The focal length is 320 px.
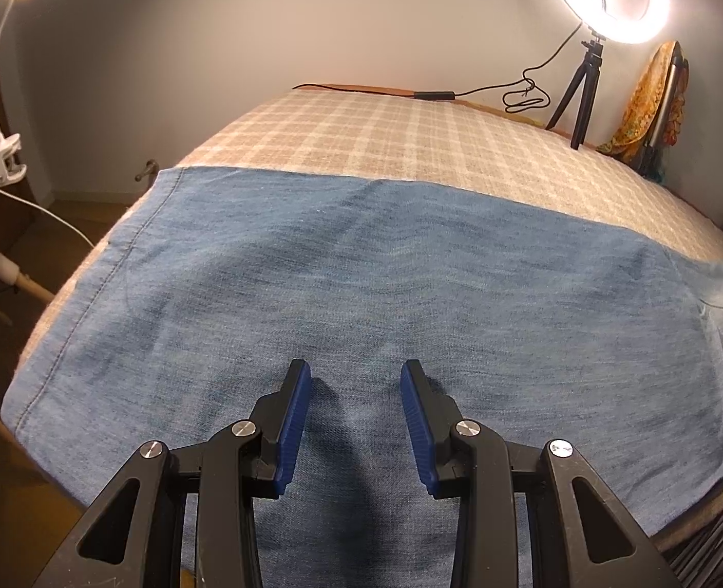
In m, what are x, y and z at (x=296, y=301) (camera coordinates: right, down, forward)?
(-0.031, 0.004, 0.146)

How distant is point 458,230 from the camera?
0.191 m

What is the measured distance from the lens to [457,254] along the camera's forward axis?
176mm

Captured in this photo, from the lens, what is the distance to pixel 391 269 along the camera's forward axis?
164 millimetres

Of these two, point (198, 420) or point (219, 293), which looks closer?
point (198, 420)

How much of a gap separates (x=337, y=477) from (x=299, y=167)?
22.7 cm

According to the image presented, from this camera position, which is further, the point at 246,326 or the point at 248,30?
the point at 248,30

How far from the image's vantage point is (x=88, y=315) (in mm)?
126

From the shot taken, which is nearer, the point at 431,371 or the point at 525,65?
the point at 431,371

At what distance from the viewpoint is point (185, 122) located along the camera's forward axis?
1.903ft

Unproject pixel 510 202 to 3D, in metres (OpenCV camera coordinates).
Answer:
(0.119, -0.072, 0.224)

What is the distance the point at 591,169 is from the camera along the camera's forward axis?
332 millimetres

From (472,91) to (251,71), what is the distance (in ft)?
1.368

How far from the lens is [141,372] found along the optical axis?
0.114 m

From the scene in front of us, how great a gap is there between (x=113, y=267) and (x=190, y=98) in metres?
0.609

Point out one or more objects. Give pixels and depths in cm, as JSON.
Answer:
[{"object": "jeans", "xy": [362, 280], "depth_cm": 15.7}, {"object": "checked bedspread", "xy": [362, 126], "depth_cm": 31.8}]

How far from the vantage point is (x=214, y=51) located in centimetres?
44.4

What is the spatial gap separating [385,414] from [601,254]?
0.208 meters
